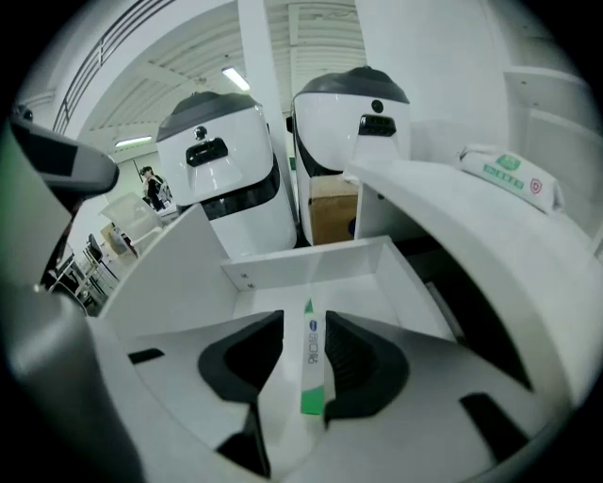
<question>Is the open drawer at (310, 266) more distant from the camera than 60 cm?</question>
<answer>No</answer>
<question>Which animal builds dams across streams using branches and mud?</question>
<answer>The beaver</answer>
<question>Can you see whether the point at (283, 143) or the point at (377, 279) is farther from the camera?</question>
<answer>point at (283, 143)</answer>
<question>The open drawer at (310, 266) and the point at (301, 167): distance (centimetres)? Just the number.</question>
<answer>59.0</answer>
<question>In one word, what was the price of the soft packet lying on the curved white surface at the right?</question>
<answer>Unknown</answer>
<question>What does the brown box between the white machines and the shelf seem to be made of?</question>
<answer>It seems to be made of cardboard.</answer>
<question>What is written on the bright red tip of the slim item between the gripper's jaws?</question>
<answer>The slim item has no bright red tip; its ends are green.</answer>
